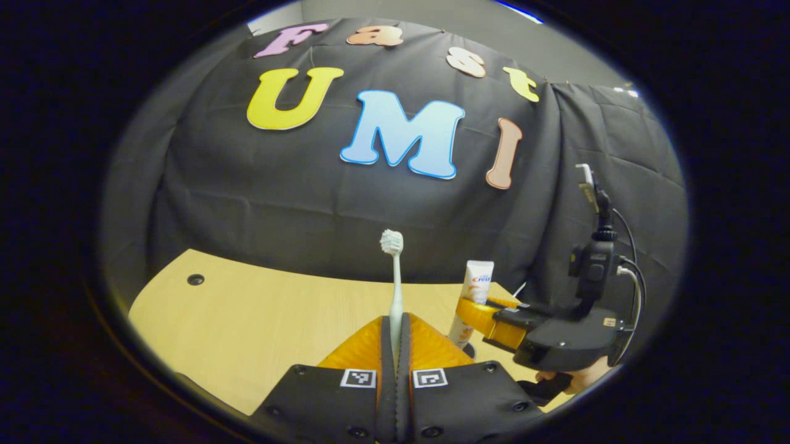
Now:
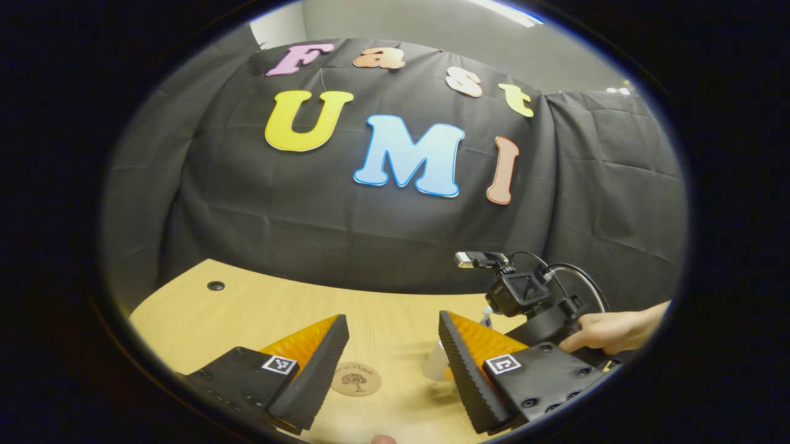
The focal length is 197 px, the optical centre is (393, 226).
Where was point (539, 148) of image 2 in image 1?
[543, 134]
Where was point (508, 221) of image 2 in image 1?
[507, 206]
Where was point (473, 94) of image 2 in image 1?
[475, 74]
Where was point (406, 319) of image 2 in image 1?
hidden
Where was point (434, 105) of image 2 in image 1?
[433, 83]
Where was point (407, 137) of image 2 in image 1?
[400, 114]
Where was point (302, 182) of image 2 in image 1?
[285, 163]
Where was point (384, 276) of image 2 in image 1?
[373, 263]
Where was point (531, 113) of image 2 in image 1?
[536, 99]
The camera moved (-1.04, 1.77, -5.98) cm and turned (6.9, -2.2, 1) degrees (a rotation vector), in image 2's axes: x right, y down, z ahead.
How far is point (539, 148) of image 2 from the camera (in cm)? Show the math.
Same point in image 1: (543, 134)
Lens distortion: too large to triangulate
Depth: about 79.0 cm
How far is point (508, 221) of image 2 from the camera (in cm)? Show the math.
Same point in image 1: (507, 206)
Lens distortion: too large to triangulate
Depth: about 82.3 cm
